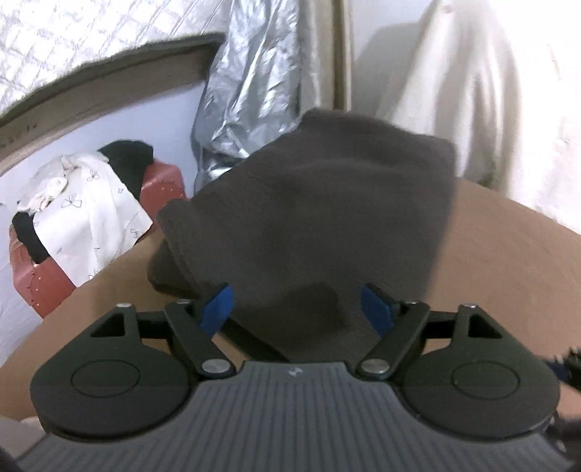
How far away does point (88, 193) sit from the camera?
14.70 inches

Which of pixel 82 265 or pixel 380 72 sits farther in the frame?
pixel 380 72

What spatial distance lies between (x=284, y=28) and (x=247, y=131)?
1.529ft

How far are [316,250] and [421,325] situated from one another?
5.80 inches

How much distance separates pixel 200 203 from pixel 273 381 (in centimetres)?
24.8

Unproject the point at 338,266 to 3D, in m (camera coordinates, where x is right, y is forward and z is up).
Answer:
(0.036, 0.215, -0.022)

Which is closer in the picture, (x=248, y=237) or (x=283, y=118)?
(x=248, y=237)

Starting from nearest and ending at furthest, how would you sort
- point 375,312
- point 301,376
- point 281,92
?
1. point 301,376
2. point 375,312
3. point 281,92

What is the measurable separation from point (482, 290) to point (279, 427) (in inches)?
17.74

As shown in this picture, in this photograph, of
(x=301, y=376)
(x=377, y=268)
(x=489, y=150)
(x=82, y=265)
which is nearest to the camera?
(x=301, y=376)

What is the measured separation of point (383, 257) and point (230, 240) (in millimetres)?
135

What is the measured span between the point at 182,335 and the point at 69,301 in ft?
1.451

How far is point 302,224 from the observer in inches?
9.69

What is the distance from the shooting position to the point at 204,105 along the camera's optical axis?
874 millimetres

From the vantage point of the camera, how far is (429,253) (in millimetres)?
224

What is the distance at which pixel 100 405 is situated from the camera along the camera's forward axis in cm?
4.1

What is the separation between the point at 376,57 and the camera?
1.076 m

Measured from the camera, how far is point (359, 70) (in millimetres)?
1169

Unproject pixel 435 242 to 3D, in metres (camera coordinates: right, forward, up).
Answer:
(0.133, 0.231, -0.004)

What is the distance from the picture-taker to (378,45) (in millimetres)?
1035

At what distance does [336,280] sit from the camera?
208 mm

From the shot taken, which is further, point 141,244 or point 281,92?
point 281,92

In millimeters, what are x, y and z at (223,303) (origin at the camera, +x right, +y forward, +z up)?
(-33, 123, -30)
